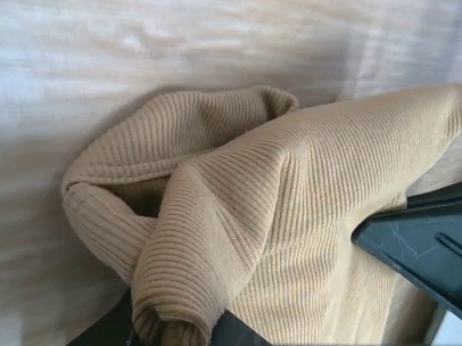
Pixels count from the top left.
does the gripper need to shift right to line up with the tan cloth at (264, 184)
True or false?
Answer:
True
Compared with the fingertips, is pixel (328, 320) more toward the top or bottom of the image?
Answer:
Bottom
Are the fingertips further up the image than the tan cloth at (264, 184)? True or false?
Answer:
False
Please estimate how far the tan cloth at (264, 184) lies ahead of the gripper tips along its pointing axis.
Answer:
About 0.005m
